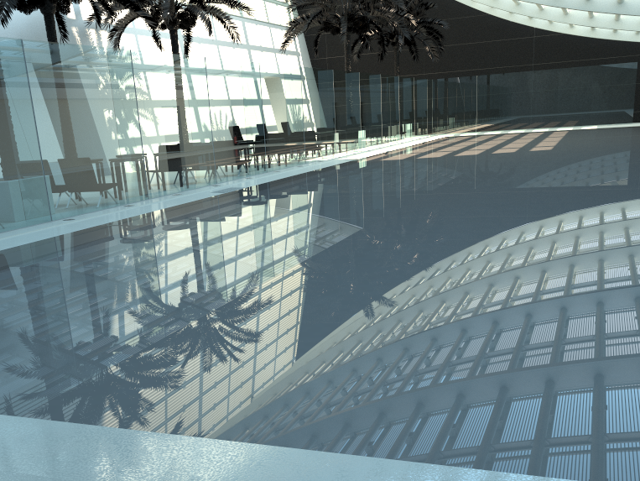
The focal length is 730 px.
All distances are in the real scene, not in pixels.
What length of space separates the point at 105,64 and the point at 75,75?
877mm

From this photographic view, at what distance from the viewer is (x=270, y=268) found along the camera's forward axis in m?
7.01

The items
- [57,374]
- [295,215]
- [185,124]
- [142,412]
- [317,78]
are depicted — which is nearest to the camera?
[142,412]

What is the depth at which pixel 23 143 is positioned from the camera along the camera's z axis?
1109cm

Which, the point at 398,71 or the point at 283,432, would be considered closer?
the point at 283,432

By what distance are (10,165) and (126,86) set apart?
135 inches

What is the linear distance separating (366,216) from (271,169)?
986cm

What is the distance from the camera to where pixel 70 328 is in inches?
205

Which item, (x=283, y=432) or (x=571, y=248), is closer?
(x=283, y=432)

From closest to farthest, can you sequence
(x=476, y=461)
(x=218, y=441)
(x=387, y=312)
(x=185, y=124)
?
(x=476, y=461) → (x=218, y=441) → (x=387, y=312) → (x=185, y=124)

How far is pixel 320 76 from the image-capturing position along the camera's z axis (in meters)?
23.3

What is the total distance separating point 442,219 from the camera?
9.53 m

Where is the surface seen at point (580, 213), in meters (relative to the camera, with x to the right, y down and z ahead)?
(3.18, -0.30, 9.31)

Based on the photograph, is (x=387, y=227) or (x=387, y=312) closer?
(x=387, y=312)

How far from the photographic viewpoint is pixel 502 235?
8.07 meters

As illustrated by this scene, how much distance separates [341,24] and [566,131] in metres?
11.7

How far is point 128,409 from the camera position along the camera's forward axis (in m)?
3.57

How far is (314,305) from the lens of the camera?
18.0ft

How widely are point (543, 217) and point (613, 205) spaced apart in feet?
4.30

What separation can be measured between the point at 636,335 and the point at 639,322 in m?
0.28

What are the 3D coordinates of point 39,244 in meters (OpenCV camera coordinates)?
(-3.64, 0.05, 9.48)

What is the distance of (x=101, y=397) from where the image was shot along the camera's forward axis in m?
3.76

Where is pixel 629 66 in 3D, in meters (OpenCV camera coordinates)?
(13.92, -7.63, 35.62)
